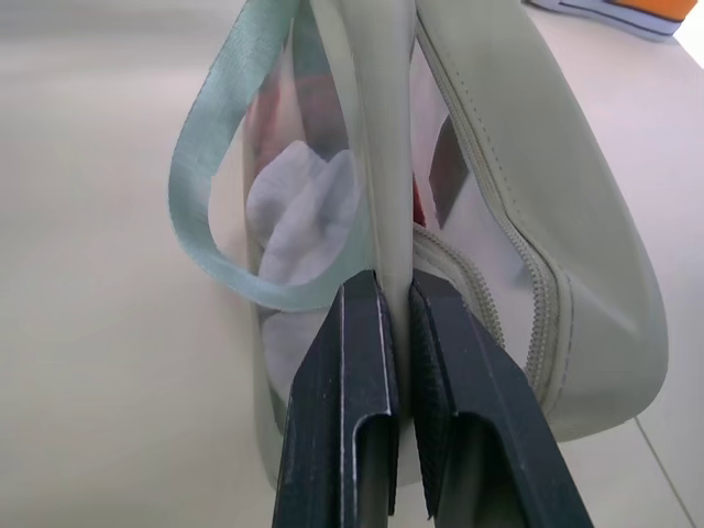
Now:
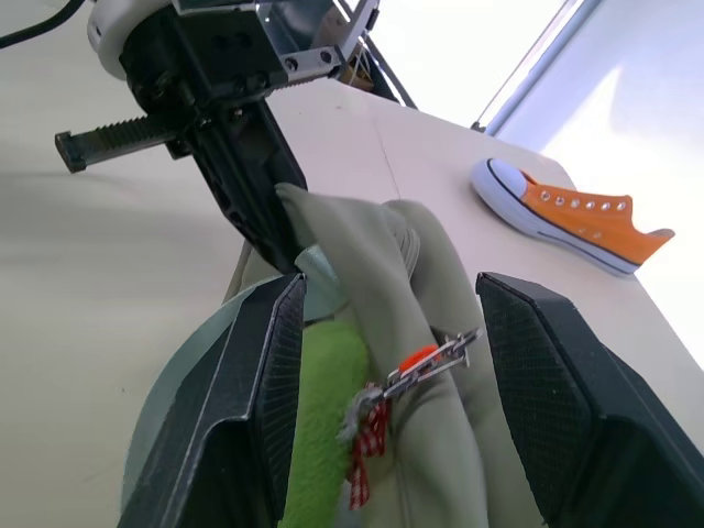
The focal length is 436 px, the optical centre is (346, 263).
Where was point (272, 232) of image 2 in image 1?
out of view
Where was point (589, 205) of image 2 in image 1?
out of view
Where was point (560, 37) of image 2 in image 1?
out of view
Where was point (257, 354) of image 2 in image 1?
on the gripper
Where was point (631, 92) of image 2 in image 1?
out of view
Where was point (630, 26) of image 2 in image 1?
out of view
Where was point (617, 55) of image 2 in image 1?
out of view
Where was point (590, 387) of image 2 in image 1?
on the gripper
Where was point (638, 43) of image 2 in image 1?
out of view
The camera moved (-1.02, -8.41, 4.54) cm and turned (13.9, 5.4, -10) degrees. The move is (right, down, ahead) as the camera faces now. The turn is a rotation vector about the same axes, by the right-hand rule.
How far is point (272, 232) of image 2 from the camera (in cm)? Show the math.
In image 1: out of view, so can't triangulate
Estimated depth: about 17.7 cm
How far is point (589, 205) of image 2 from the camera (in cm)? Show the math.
In image 1: out of view, so can't triangulate
Estimated depth: about 52.5 cm
